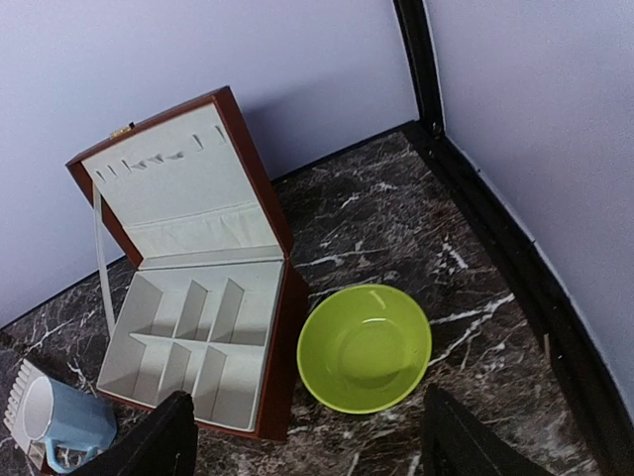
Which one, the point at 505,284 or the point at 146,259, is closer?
the point at 505,284

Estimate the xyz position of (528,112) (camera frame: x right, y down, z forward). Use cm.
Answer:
(20.8, -11.9, 25.9)

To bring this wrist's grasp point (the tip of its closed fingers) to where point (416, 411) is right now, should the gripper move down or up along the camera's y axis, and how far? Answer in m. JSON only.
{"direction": "down", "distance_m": 0.098}

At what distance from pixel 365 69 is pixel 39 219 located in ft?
1.955

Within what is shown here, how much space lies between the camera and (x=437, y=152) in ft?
1.446

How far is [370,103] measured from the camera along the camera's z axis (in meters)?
0.472

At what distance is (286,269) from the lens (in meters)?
0.330

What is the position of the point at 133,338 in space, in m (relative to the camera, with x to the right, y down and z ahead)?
(-0.223, 0.127, 0.381)

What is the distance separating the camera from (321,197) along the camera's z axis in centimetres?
45.3

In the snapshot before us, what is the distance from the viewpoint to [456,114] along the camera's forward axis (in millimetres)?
427

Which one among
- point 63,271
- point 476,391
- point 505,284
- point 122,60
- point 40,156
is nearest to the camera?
point 476,391

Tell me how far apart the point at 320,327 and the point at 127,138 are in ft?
0.860

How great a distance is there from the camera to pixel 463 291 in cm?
30.7

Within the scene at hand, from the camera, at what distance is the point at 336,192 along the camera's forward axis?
0.449 metres

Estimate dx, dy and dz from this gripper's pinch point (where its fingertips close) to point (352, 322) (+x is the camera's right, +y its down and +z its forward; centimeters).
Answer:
(4.1, 2.7, 21.7)

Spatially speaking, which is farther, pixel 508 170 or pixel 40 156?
pixel 40 156

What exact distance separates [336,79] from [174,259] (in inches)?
12.65

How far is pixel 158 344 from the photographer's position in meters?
0.380

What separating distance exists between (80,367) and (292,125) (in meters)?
0.509

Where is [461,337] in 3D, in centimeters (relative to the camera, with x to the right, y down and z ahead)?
(14.1, 9.1, 28.3)

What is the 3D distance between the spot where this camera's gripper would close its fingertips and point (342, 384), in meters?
0.208

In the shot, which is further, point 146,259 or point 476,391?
point 146,259

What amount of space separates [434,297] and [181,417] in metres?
0.283

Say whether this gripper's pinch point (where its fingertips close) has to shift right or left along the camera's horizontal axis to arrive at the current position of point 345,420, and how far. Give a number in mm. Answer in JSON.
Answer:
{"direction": "right", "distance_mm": 34}

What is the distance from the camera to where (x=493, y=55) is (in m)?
0.268

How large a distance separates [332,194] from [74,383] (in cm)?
50.2

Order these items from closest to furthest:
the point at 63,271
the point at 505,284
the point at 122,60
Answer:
the point at 505,284 → the point at 122,60 → the point at 63,271
